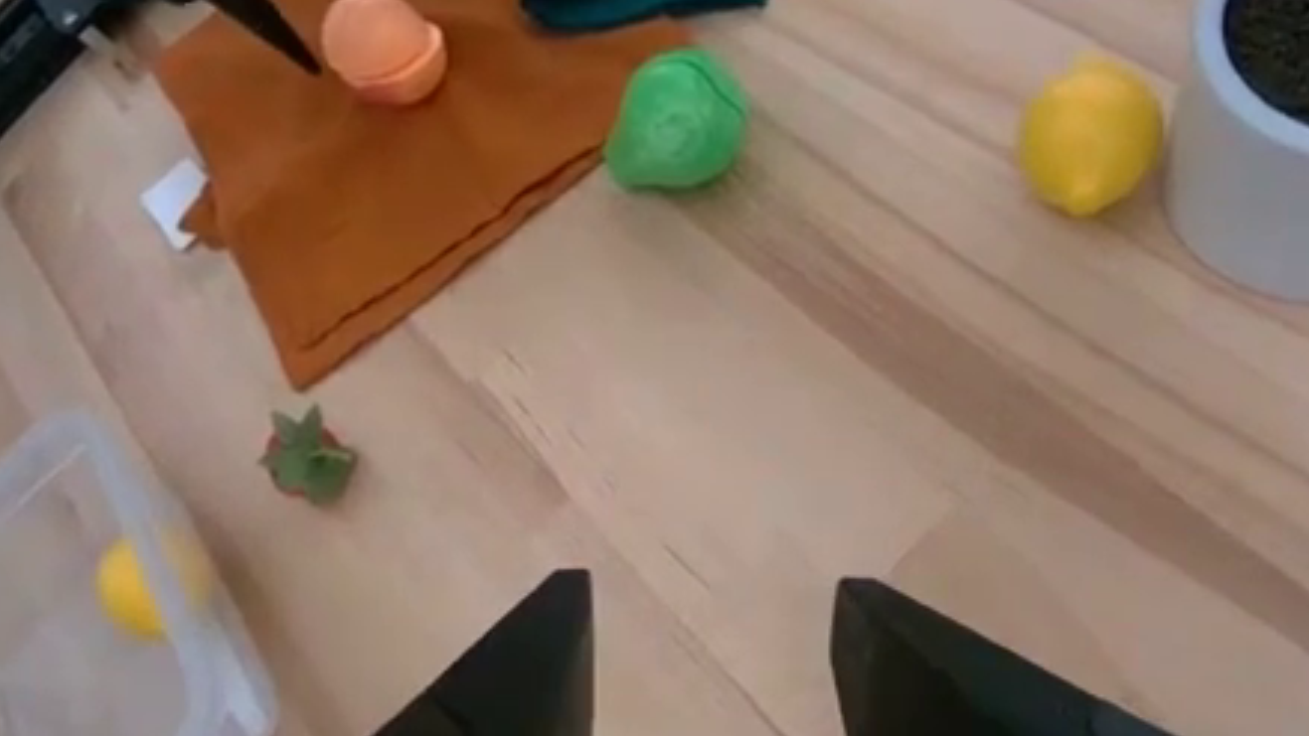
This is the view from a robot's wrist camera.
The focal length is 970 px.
To bring the orange-brown cloth near (359,201) to the yellow lemon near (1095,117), should the robot move it toward the left or the right side of the image? Right.
Should the strawberry near (305,460) be slid right or left to be centred horizontally, assuming the camera doesn't move? Right.
Which is it in the photo: is the green fruit near (678,132) to the left or to the right of the strawberry near (305,460)? Right.
Relative to the photo, should the strawberry near (305,460) be pushed down or up so it arrives at the yellow lemon? Up.
The yellow lemon is staying where it is; to get the orange-brown cloth near (359,201) there, must it go farther from the camera or closer to it? Closer.
Is the width of the green fruit near (678,132) shorter than 1.9cm? Nope.
